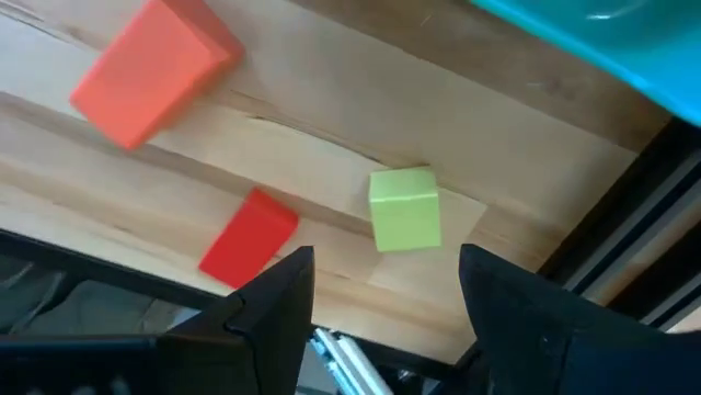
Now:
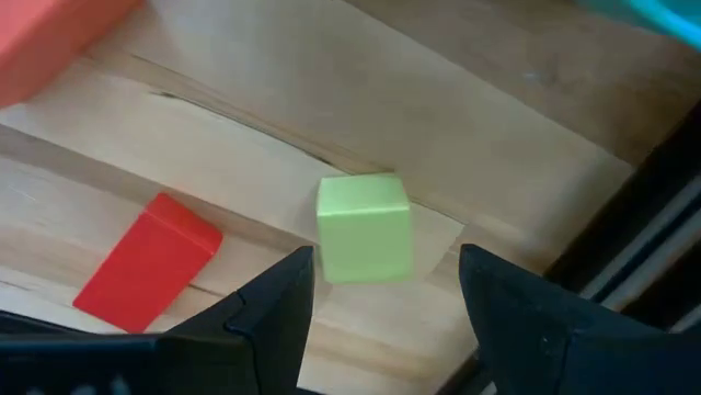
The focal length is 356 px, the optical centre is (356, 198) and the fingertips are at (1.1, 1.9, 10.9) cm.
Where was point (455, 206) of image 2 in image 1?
[479, 191]
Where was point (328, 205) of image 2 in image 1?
[376, 193]
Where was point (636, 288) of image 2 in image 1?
[648, 254]
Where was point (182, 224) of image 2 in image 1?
[270, 210]
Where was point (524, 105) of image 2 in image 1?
[532, 108]
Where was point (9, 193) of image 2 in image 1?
[154, 190]
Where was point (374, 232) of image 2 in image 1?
[411, 212]
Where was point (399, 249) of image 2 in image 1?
[430, 225]
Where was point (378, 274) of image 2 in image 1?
[414, 243]
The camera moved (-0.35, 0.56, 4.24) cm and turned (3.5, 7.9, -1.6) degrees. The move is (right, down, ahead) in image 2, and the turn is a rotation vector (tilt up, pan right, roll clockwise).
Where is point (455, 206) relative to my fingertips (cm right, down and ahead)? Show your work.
Same point in image 1: (479, 191)
Lens distortion: small
Without the rotation = (479, 191) rotated by (-3.5, -7.9, 1.6) degrees = (426, 215)
Shift in x = 426 − 455 = -29 px
Pixels from centre = 426 − 356 = 70 px
Depth = (focal length × move right − pixels from centre × move ahead) ÷ shift = (356 × (-0.35) − 70 × 4.24) ÷ (-29) = (-124.6 − 296.8) ÷ (-29) = -421.4 ÷ (-29) = 14.5 cm
Right of the camera = (x − centre x) × depth ÷ focal length = (455 − 356) × 14.5 ÷ 356 = 4.0 cm
Down from the camera = (y − centre y) × depth ÷ focal length = (206 − 198) × 14.5 ÷ 356 = 0.3 cm
Offset = (right, down, depth) − fingertips = (4.0, 0.3, 14.5) − (1.1, 1.9, 10.9) = (2.9, -1.6, 3.6) cm
Would closing now pinch that exact spot? no
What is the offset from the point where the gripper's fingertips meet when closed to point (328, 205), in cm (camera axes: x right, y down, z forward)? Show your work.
Same point in image 1: (376, 193)
Lens distortion: small
Without the rotation = (376, 193) rotated by (-3.5, -7.9, 1.6) degrees = (327, 215)
Shift in y = 215 − 205 = 10 px
Pixels from centre = 215 − 198 = 17 px
Depth = (focal length × move down − pixels from centre × move ahead) ÷ shift = (356 × 0.56 − 17 × 4.24) ÷ 10 = (199.36 − 72.08) ÷ 10 = 127.28 ÷ 10 = 12.7 cm
Right of the camera = (x − centre x) × depth ÷ focal length = (328 − 356) × 12.7 ÷ 356 = -1.0 cm
Down from the camera = (y − centre y) × depth ÷ focal length = (205 − 198) × 12.7 ÷ 356 = 0.2 cm
Offset = (right, down, depth) − fingertips = (-1.0, 0.2, 12.7) − (1.1, 1.9, 10.9) = (-2.1, -1.7, 1.8) cm
Would closing now pinch that exact spot? no
